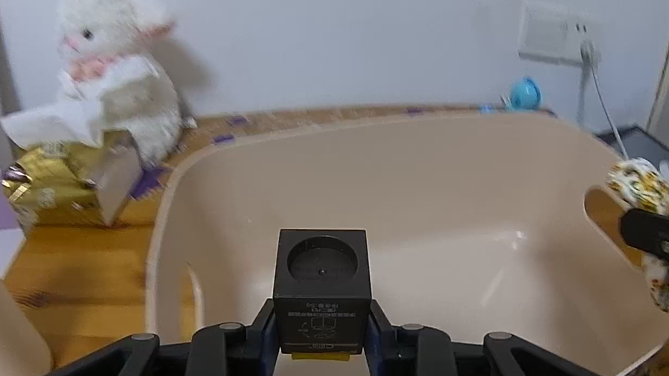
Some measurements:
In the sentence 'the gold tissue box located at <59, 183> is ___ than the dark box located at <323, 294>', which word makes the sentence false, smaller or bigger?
Smaller.
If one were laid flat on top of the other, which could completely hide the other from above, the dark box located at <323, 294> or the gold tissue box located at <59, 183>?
The gold tissue box.
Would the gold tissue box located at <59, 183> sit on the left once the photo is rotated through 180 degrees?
No.
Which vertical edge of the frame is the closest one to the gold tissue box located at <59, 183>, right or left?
Left.
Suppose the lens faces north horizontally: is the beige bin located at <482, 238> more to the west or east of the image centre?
East.
